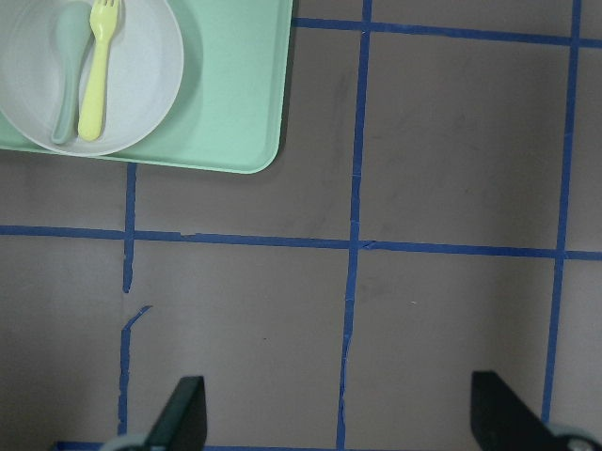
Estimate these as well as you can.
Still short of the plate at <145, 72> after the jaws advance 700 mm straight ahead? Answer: no
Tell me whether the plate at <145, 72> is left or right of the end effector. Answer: left
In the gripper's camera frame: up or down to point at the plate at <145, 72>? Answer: up
